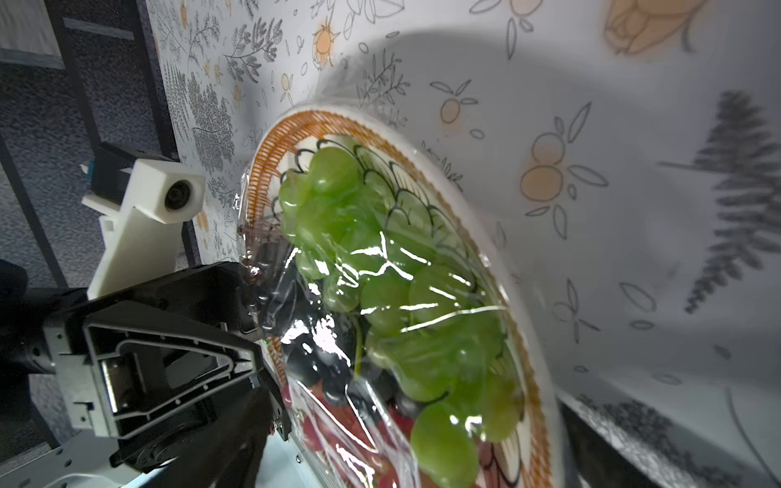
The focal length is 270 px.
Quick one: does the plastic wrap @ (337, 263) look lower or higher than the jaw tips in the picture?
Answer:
higher
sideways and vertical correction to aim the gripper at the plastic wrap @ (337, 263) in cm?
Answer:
left 2 cm; up 3 cm
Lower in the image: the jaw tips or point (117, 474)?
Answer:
point (117, 474)
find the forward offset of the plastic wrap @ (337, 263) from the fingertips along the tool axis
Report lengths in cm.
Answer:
3 cm
